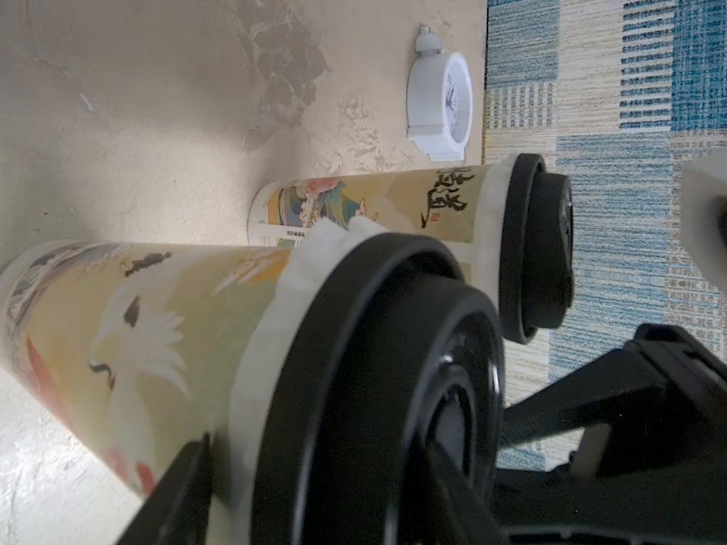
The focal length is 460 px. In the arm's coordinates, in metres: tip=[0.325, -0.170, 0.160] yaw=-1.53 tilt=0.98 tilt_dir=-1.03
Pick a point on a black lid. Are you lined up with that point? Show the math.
Black lid: pixel (535, 281)
Where the gripper would land, going straight down: (19, 327)
Error right in the image ~ 0.157 m
Error up in the image ~ 0.011 m
Image right, in the arm's axes = (cos(yaw), sin(yaw)) = (cos(-1.53), sin(-1.53)) = (0.041, -0.999)
Image up, in the arm's axes = (-sin(yaw), cos(yaw)) = (0.999, 0.041)
Move = error right * image right + error up * image up = 0.157 * (0.041, -0.999) + 0.011 * (0.999, 0.041) = (0.017, -0.156) m
Target = tip + move = (0.325, -0.170) + (0.017, -0.156) = (0.342, -0.326) m
Distance to move = sqrt(0.017**2 + (-0.156)**2) = 0.157 m
Lined up (within 0.02 m)? 0.157 >= 0.02, so no
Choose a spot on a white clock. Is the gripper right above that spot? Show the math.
White clock: pixel (439, 93)
Where the gripper would land, going straight down: (19, 327)
Error right in the image ~ 0.381 m
Error up in the image ~ 0.137 m
Image right, in the arm's axes = (cos(yaw), sin(yaw)) = (cos(-1.53), sin(-1.53)) = (0.041, -0.999)
Image up, in the arm's axes = (-sin(yaw), cos(yaw)) = (0.999, 0.041)
Move = error right * image right + error up * image up = 0.381 * (0.041, -0.999) + 0.137 * (0.999, 0.041) = (0.152, -0.375) m
Target = tip + move = (0.325, -0.170) + (0.152, -0.375) = (0.477, -0.545) m
Distance to move = sqrt(0.152**2 + (-0.375)**2) = 0.405 m
Lined up (within 0.02 m)? 0.405 >= 0.02, so no
